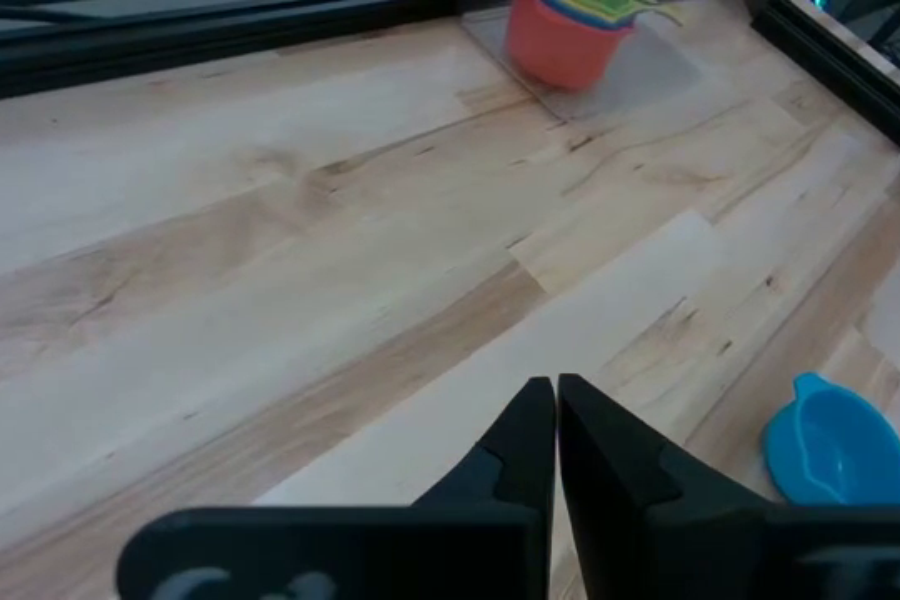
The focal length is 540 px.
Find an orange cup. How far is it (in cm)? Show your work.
Location: (559, 49)
Edge pixels: (508, 31), (608, 61)
Size in pixels = sqrt((608 - 508)^2 + (61 - 31)^2) = 104 px
Actual size ≈ 7.3 cm
Distance from the camera = focal length * actual size / size in pixels = 540 * 7.3 / 104 = 37.9 cm
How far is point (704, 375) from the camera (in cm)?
29.5
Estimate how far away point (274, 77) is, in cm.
31.3
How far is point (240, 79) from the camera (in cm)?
30.4
